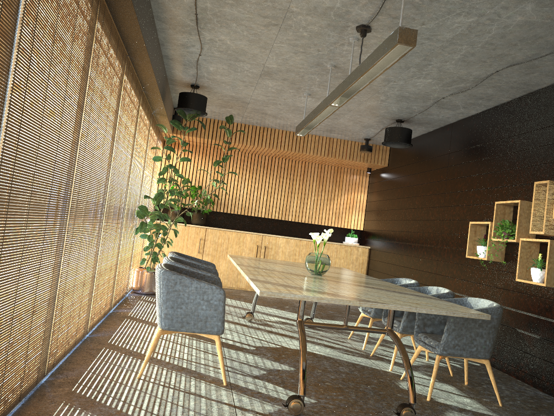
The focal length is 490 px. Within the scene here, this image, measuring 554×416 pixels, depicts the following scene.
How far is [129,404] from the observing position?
3.52m

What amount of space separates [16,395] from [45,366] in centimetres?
61

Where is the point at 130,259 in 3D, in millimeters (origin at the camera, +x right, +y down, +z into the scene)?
(-2377, 842, 7937)

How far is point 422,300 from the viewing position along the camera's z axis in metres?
4.21

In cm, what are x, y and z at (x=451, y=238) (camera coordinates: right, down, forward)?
(271, 48, 760)

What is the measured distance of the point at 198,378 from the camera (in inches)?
169

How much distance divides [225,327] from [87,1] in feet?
14.4

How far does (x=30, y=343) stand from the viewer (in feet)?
10.8

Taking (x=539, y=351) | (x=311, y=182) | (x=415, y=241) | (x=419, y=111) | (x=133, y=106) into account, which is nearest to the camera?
(x=539, y=351)

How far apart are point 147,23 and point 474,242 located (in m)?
4.96

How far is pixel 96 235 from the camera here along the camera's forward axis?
16.4 feet

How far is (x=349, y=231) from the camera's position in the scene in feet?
39.0

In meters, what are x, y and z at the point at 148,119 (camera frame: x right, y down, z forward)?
(-2.05, -1.42, 7.80)

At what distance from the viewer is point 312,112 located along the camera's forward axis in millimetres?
6550

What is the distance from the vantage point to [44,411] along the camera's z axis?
3225 mm

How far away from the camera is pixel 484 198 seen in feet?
22.5

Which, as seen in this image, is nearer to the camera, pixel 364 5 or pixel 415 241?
pixel 364 5

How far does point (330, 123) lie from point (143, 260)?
421cm

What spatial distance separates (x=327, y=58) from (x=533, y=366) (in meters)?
4.24

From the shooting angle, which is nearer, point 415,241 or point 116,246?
point 116,246

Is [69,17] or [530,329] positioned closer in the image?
[69,17]

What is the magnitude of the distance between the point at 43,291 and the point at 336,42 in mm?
3836

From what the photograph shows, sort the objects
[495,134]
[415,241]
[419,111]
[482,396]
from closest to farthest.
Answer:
[482,396]
[495,134]
[419,111]
[415,241]
